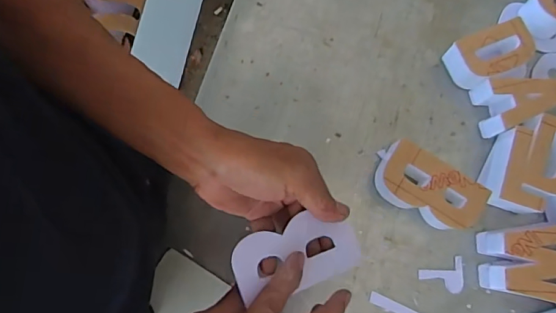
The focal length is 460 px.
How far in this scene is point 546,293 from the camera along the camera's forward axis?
0.460 meters

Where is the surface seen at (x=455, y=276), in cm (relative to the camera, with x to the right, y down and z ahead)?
(19.5, 13.1, 50.2)

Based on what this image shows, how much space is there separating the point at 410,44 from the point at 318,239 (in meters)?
0.293

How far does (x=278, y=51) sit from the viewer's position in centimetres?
55.2

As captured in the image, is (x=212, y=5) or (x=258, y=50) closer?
(x=258, y=50)

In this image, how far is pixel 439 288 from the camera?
0.501m

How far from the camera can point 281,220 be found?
1.295ft

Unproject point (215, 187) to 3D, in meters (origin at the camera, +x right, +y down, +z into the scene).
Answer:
(-0.048, 0.024, 0.352)

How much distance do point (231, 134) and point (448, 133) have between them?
296 mm

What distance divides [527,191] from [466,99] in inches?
5.03

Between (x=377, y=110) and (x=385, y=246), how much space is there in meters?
0.155

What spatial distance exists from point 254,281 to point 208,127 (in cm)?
12.6

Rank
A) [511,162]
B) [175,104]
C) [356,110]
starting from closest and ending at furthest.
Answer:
[175,104] → [511,162] → [356,110]

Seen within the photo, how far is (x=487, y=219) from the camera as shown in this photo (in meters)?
0.519

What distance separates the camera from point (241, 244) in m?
0.362

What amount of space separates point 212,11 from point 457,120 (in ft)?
3.330

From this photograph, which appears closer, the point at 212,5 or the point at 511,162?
the point at 511,162

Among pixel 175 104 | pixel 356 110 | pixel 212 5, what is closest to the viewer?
pixel 175 104

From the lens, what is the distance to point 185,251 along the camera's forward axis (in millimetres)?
508

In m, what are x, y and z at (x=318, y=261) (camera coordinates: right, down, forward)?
(0.034, 0.087, 0.380)

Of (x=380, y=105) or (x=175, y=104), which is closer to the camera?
(x=175, y=104)

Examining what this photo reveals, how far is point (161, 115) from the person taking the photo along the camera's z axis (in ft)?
1.107

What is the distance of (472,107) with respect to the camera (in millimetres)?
541
